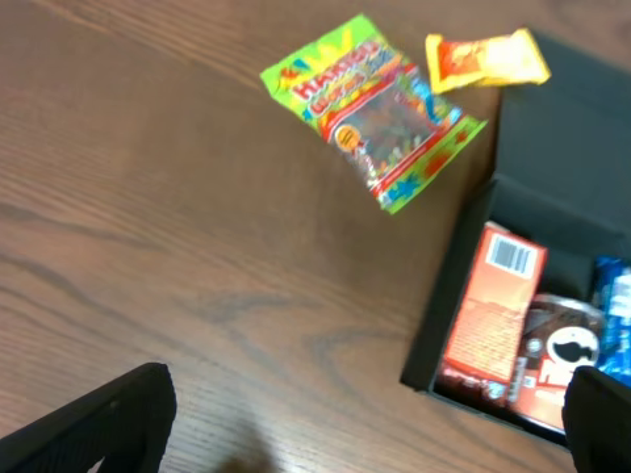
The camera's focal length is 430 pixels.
**Question:** If someone said the camera shows the small orange-yellow packet at (496, 61) on the gripper's left, would you agree or disagree?
**Answer:** disagree

**Question:** If one arm comes in from the left edge of the photo and another from the right, which arm is nearer to the box at (580, 191), right or left?
**Answer:** right

**Question:** Does the box at (580, 191) come after or before the image centre in a left-to-right scan?
**Answer:** after

